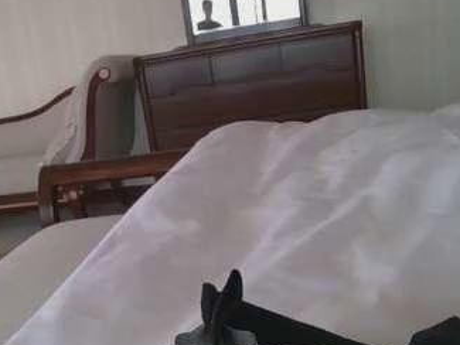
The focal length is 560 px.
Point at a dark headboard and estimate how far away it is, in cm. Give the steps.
Position in the image: (296, 75)
Endpoints: (144, 105), (362, 64)
Apparent span = √((362 - 144)² + (105 - 64)²) = 222 px
Real span ≈ 112.6 cm
Distance from the camera = focal length × real span / apparent span = 560 × 112.6 / 222 = 284.0 cm
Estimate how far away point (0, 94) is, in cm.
359.3
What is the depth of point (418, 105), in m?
3.188
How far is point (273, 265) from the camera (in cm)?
48.3
